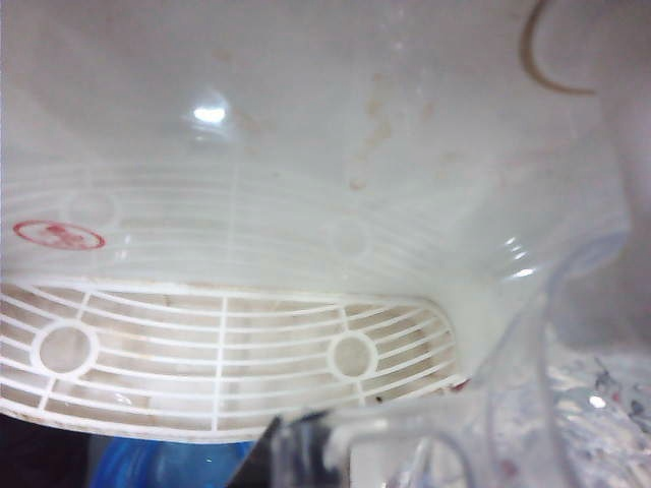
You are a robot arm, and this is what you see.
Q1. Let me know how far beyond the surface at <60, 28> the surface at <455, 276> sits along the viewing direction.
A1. 11.8 cm

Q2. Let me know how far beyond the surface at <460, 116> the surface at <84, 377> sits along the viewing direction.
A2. 9.8 cm

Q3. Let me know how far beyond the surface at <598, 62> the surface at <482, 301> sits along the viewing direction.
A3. 12.2 cm

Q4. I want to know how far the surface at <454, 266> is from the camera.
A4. 18.0 cm

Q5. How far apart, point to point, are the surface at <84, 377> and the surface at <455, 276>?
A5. 15.6 cm

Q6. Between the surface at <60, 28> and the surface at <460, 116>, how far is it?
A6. 6.9 cm

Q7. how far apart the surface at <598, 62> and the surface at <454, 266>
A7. 11.1 cm

